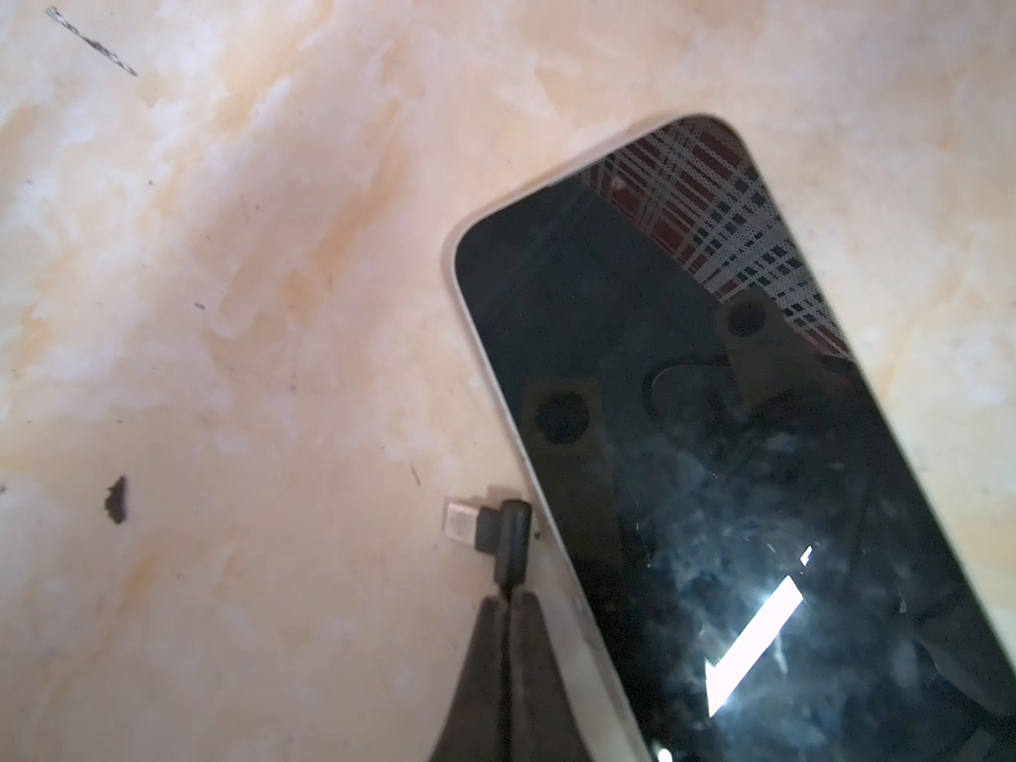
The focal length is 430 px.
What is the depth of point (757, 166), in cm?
9.8
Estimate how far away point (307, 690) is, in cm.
10.3
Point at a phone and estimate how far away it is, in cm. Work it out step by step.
Location: (798, 633)
Opposite edges: (581, 584), (888, 427)
Size in pixels = √((888 − 581)² + (584 − 427)²) = 345 px
True size ≈ 7.2 cm
Depth = focal length × true size / size in pixels = 430 × 7.2 / 345 = 9.0 cm
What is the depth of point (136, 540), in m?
0.112
